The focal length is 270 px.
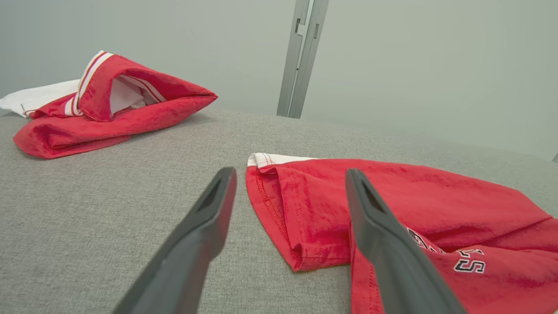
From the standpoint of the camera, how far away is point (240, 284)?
196 mm

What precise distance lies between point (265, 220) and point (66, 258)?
0.152 m

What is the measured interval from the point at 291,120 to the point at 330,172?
184 millimetres

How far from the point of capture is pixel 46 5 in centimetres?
62.3

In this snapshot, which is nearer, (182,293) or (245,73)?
(182,293)

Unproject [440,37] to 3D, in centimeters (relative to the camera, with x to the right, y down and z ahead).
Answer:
(42.8, -31.9, 70.8)

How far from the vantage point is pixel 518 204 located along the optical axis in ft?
0.814

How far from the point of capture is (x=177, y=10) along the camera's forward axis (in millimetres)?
650

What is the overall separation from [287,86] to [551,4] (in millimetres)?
735

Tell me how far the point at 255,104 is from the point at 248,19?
22.1cm

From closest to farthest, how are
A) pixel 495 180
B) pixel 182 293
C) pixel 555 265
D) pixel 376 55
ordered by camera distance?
pixel 182 293
pixel 555 265
pixel 495 180
pixel 376 55

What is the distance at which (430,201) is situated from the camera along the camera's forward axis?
25.6 centimetres

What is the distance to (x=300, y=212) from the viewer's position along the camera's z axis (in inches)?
9.71

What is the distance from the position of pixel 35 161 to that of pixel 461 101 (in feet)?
3.212

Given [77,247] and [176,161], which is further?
[176,161]

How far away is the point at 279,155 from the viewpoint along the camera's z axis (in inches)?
12.49

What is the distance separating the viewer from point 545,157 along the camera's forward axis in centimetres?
92.8

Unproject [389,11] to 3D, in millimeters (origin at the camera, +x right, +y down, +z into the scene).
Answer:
(276, -364, 673)

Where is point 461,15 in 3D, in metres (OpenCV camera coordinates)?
(0.472, -0.365, 0.683)

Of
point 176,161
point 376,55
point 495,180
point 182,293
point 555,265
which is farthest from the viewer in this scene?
point 376,55

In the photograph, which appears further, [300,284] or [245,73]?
[245,73]

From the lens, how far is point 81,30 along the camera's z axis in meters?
0.658

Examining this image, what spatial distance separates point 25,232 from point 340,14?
717 mm
